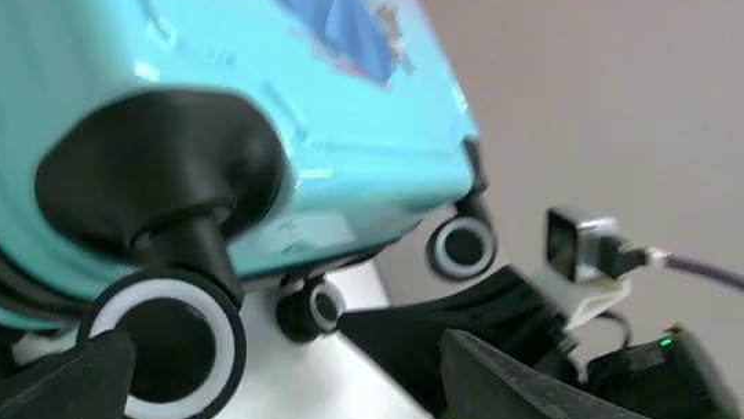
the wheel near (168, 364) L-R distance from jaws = left 3.7 centimetres
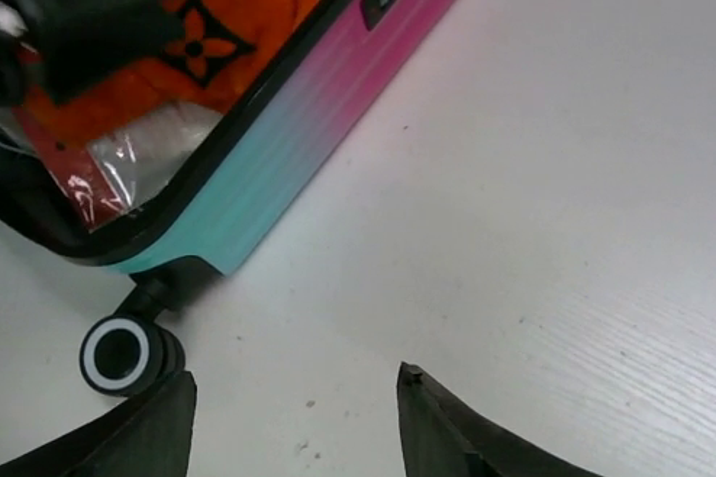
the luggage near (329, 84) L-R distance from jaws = right 1.5 centimetres
